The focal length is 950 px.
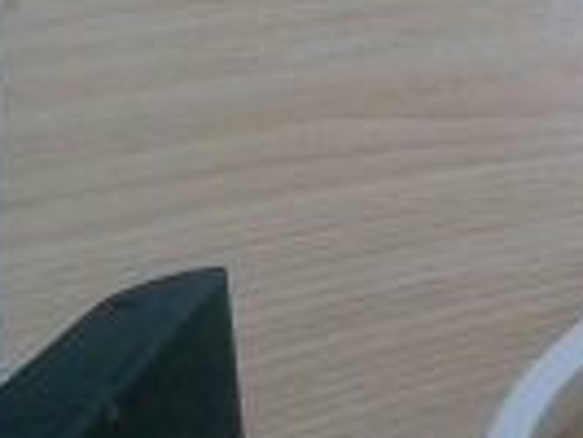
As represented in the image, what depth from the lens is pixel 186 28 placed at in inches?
10.09

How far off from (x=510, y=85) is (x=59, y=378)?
6.83 inches

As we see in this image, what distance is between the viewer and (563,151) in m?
0.21

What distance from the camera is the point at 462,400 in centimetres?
17.4

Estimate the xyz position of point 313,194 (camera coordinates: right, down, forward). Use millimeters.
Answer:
(6, -5, 213)

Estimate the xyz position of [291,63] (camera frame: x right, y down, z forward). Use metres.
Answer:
(0.001, -0.038, 0.243)

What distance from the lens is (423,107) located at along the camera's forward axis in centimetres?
22.8

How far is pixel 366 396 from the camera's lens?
6.98 inches

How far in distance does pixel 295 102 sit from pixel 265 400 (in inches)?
3.20

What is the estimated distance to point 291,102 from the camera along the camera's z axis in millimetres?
233

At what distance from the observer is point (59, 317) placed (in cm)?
19.9

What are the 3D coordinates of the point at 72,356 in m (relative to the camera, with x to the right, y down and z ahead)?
(-0.017, 0.011, 0.082)

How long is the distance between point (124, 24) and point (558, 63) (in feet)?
0.36

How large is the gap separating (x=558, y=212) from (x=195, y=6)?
114mm

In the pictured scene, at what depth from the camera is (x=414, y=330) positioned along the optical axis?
0.19 meters

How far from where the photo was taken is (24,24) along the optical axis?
0.862ft
